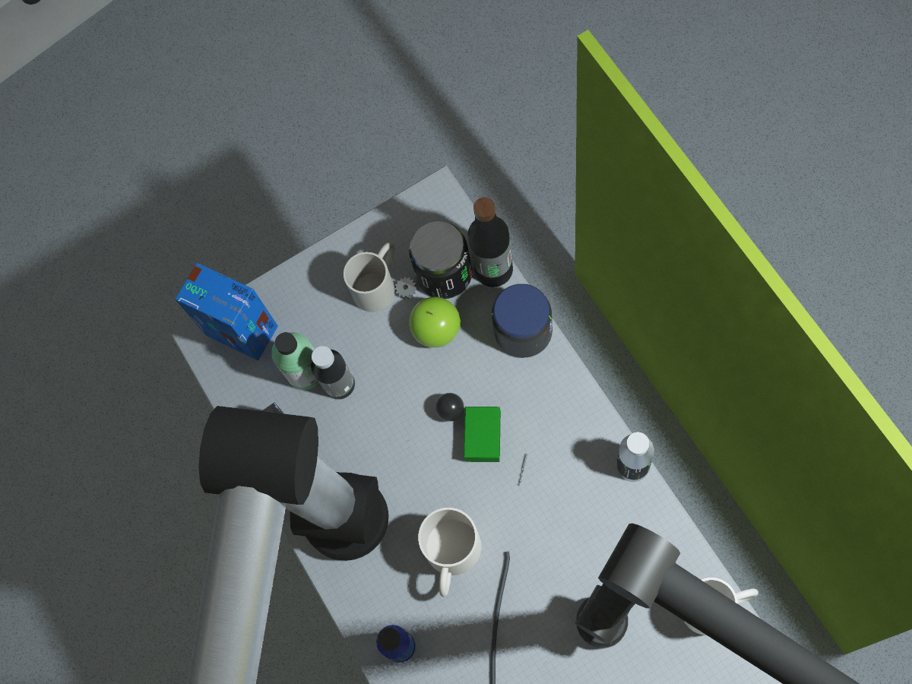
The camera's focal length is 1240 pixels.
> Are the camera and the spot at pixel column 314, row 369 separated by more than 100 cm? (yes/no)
Yes
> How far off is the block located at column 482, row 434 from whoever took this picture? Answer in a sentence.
It's roughly 183 cm from the lens.
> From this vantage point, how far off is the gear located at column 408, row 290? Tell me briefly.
Around 193 cm.
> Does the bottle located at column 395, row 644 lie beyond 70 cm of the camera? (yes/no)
Yes
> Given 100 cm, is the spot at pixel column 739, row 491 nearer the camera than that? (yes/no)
No
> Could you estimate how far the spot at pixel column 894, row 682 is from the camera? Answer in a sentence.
That's 251 cm.
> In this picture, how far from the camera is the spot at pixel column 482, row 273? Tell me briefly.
Maybe 189 cm.
